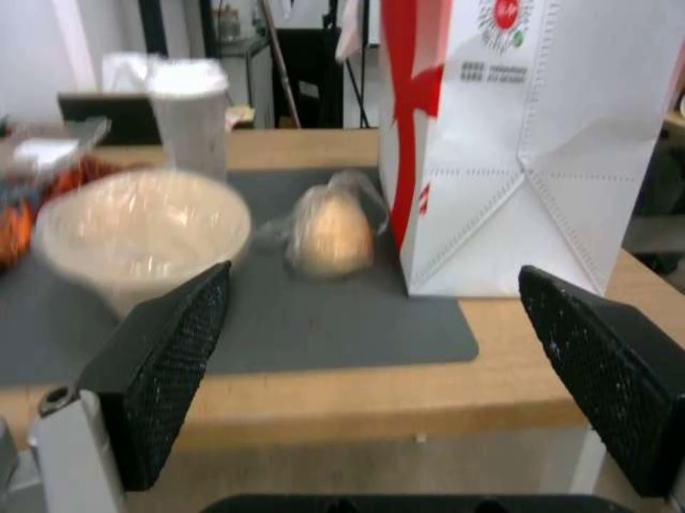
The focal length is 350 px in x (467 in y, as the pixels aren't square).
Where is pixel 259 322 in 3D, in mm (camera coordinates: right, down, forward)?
(-77, 45, 315)

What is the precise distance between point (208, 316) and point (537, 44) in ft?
0.916

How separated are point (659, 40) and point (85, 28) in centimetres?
96.8

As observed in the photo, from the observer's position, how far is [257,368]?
0.890 ft

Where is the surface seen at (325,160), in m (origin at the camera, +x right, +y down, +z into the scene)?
(-0.035, -0.141, 0.676)

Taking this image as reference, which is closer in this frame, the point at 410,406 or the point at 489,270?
the point at 410,406

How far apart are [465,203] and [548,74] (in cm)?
9.6

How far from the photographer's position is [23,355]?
292mm

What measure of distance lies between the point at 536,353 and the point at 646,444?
230mm

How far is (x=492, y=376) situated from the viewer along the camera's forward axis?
262mm

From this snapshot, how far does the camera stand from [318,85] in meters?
2.635

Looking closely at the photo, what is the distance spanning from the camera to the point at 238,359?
280mm

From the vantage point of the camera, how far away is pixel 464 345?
288mm

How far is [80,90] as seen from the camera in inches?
29.46

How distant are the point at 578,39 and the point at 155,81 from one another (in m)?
0.406

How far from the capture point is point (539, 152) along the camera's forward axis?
0.942ft

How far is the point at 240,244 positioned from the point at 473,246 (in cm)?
20.7

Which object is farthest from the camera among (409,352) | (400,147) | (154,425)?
(400,147)

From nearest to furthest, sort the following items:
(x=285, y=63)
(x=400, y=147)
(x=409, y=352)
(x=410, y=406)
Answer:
1. (x=410, y=406)
2. (x=409, y=352)
3. (x=400, y=147)
4. (x=285, y=63)

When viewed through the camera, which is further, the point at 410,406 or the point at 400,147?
the point at 400,147

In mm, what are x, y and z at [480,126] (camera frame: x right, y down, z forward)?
(112, -80, 282)

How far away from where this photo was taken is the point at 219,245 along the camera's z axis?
326 millimetres

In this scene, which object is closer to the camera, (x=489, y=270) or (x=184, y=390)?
(x=184, y=390)
